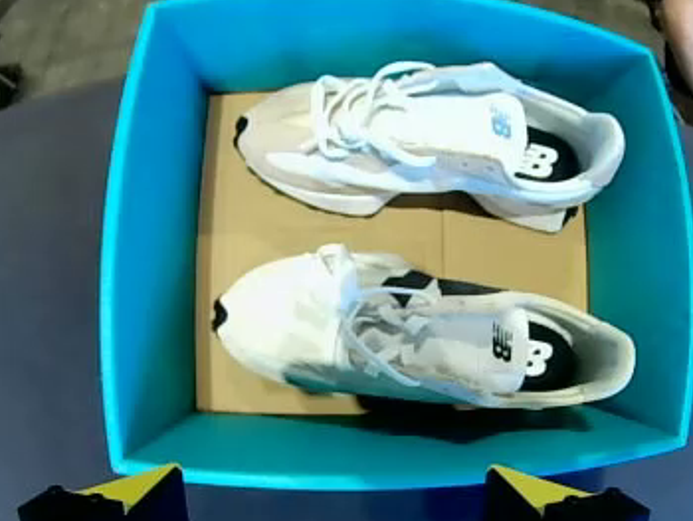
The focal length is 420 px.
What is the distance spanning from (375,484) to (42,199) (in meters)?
0.41

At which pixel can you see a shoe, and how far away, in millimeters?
(418, 341), 239 millimeters

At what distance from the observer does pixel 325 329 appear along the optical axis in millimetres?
249

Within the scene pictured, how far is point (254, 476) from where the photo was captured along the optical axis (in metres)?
0.19

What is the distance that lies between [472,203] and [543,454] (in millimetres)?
216

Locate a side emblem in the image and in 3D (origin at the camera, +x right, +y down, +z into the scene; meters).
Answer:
(499, 129), at (0.102, -0.090, 0.258)

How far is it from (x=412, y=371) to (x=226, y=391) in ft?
0.57

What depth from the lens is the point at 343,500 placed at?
1.042 ft

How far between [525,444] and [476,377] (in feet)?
0.20

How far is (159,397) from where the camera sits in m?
0.25

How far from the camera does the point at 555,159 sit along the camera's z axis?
0.31 m

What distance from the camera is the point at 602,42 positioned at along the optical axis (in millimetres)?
241

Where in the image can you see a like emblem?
(525, 353)

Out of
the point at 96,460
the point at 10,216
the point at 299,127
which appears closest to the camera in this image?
the point at 299,127

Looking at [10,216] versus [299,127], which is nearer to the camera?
[299,127]

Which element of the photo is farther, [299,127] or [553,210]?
[553,210]

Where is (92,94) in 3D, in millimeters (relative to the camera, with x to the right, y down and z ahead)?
(-268, -190, 364)

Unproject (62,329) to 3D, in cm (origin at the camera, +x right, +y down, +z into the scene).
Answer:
(-27.3, 5.7, 33.0)

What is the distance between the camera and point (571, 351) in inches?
11.31

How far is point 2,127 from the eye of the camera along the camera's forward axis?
1.177 ft
